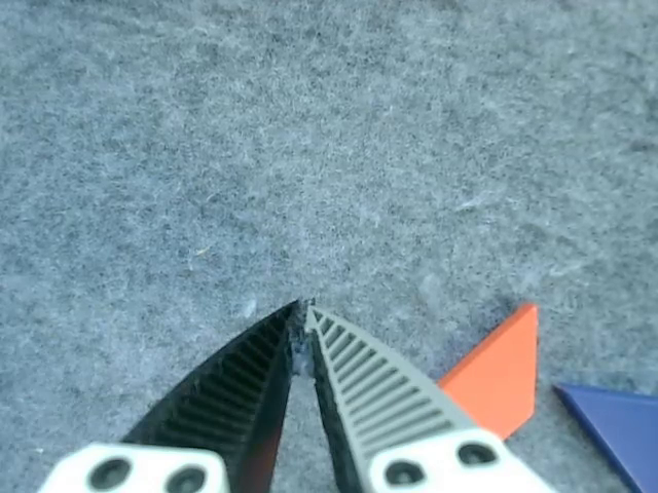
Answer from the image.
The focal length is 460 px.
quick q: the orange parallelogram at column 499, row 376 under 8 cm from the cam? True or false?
false
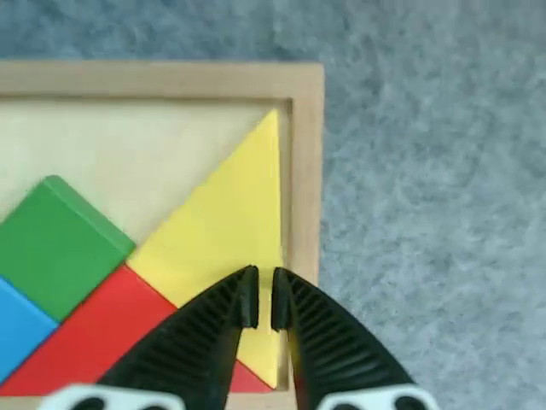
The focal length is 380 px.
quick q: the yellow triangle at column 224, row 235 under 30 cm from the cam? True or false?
true
